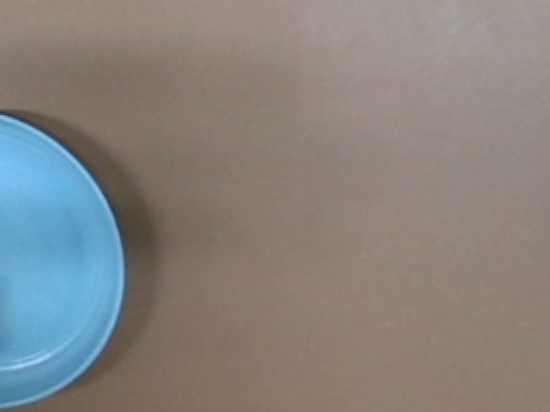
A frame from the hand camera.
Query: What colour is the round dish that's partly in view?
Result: Light blue
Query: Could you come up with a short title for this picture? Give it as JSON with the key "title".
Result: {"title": "A Round Dish Peeking In from the Side"}
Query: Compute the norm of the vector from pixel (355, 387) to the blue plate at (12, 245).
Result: 24.6 centimeters
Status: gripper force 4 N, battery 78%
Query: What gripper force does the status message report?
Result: 4 N
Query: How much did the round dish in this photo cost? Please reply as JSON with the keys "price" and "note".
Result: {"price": null, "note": "The photo doesn't show what the dish cost, so I can't tell."}
